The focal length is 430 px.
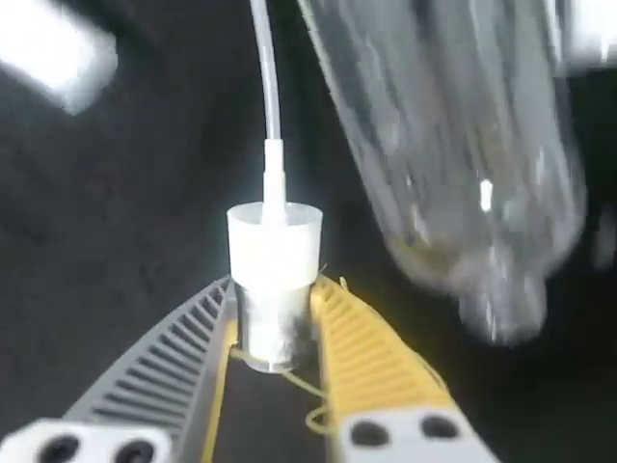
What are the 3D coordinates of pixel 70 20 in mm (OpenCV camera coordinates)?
(-74, -66, 135)

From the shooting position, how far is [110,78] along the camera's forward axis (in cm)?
13.7

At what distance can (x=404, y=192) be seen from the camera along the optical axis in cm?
13.7

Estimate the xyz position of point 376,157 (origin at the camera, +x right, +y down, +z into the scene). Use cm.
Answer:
(2.1, -2.4, 13.6)

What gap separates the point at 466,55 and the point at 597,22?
36 millimetres

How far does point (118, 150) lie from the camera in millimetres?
142

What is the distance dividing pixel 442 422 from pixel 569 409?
0.096 metres

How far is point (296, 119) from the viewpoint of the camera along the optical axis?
0.444ft

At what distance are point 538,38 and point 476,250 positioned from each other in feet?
0.208

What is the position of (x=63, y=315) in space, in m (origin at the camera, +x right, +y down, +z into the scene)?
(-0.088, 0.029, 0.157)

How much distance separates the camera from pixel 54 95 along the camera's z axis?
5.51 inches

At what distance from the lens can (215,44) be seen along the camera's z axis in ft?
0.440

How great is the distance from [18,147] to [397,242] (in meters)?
0.129

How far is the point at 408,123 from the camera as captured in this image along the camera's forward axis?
0.132 metres

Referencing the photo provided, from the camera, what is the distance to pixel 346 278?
0.147 m

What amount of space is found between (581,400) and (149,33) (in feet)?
0.603

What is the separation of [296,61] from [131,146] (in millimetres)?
59

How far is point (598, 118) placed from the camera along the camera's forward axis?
12.5 cm
